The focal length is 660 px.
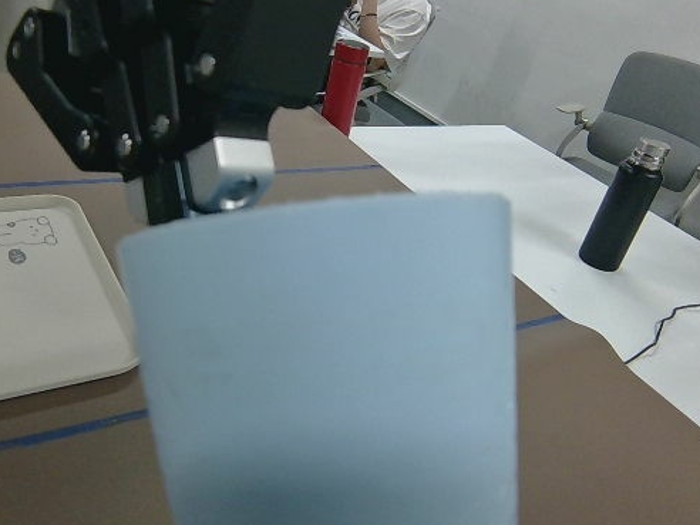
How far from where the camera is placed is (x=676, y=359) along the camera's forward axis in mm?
973

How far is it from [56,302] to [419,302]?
22.84 inches

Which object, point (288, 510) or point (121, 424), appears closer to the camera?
point (288, 510)

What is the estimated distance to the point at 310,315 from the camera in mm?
111

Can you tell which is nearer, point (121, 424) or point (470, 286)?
point (470, 286)

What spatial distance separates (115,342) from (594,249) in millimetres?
848

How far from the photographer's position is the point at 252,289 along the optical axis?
11.1cm

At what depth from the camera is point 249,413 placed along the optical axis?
0.116 metres

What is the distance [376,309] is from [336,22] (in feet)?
0.248

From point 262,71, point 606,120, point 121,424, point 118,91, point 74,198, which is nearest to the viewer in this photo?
point 262,71

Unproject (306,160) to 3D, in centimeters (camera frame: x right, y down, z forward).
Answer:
(-6.8, -16.1, 102.7)

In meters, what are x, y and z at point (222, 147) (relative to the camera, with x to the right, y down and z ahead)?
(-0.030, -0.027, 0.152)

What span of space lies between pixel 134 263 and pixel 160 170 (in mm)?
48

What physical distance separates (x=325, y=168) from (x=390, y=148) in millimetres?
445

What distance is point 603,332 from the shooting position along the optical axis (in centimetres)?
98.9

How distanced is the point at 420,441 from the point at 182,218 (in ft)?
0.269

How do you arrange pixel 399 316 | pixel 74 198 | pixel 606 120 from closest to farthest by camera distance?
pixel 399 316
pixel 74 198
pixel 606 120

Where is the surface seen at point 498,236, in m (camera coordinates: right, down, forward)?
(0.028, -0.005, 0.127)

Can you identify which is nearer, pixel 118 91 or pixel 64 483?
pixel 118 91

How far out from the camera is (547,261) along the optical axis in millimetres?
1140

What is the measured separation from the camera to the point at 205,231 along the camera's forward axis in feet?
0.365

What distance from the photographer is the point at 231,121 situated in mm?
154

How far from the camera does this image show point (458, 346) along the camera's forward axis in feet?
0.398
